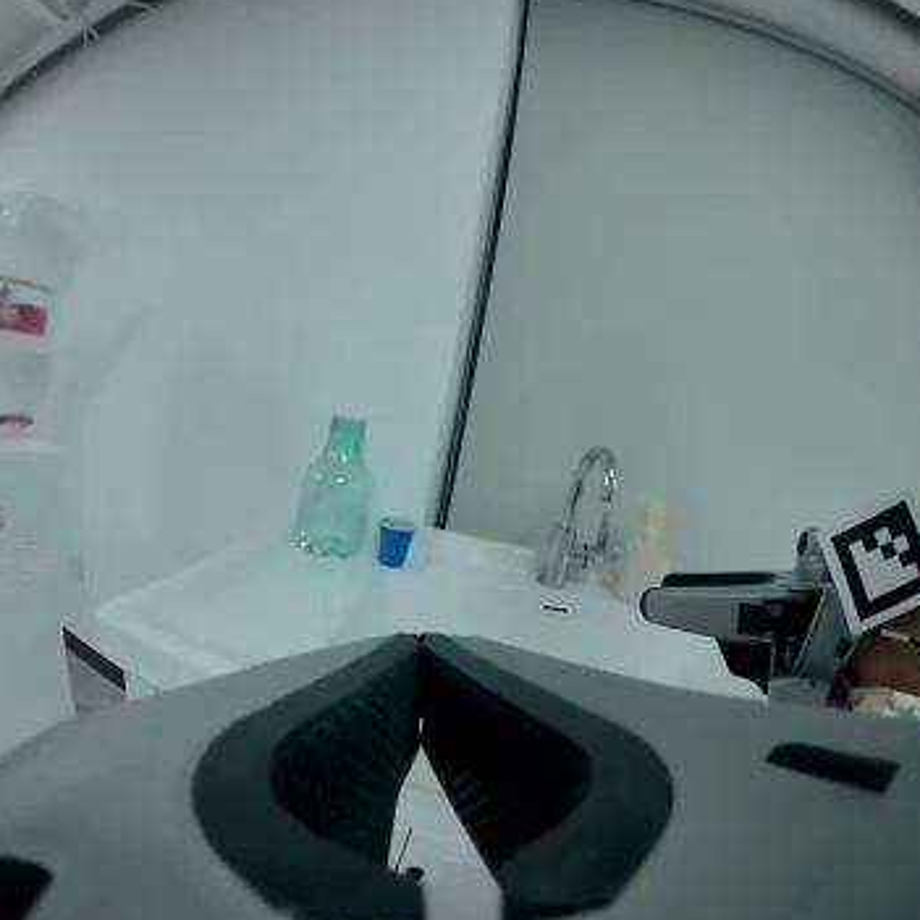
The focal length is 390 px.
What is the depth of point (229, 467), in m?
0.884
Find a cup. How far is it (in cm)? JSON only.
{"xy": [399, 538], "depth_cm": 67.4}
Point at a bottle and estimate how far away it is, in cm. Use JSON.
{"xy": [339, 491], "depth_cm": 65.8}
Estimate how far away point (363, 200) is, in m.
0.807
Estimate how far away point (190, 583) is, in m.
0.435
